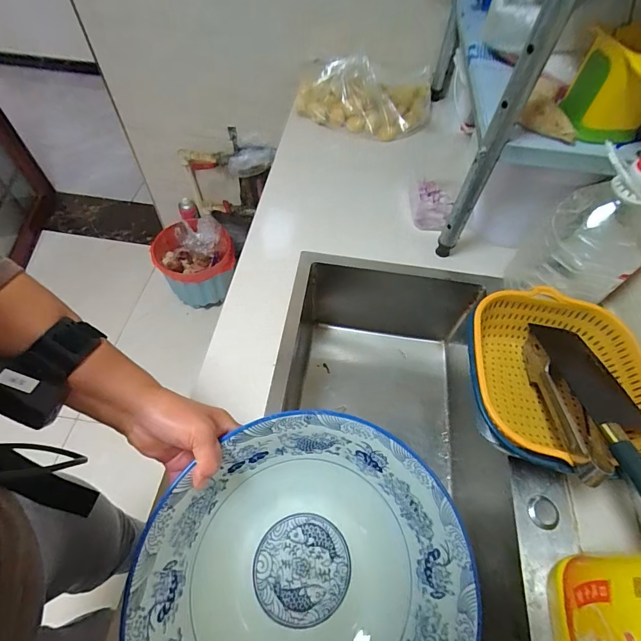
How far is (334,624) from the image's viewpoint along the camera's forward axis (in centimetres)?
37.9

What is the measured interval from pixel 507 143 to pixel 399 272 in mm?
258

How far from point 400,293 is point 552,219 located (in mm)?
282

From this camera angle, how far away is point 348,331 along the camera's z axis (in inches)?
31.97

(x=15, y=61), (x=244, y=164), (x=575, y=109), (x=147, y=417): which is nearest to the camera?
(x=147, y=417)

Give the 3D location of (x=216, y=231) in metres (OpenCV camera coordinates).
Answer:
(-0.394, -0.340, 1.425)

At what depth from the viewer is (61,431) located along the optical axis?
105.2 cm

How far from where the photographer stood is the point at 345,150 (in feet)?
3.06

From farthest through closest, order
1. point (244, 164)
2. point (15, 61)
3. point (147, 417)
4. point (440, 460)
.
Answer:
point (15, 61) > point (244, 164) > point (440, 460) > point (147, 417)

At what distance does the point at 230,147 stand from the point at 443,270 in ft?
2.99

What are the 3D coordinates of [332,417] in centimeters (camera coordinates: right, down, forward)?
(1.2, 9.8, 37.9)

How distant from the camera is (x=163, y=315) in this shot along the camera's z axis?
1567 mm

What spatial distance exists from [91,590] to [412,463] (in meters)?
0.67

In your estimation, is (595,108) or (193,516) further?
(595,108)

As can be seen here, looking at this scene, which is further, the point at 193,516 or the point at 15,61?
the point at 15,61

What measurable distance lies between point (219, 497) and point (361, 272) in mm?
455

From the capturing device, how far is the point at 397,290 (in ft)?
2.41

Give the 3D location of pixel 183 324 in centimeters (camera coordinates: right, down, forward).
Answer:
(-57.6, 1.8, 157.6)

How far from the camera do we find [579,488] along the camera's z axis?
0.48m

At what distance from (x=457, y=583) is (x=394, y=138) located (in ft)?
2.88

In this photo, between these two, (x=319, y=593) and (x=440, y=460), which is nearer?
(x=319, y=593)

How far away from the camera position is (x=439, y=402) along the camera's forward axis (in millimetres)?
845

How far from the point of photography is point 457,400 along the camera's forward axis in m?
0.72
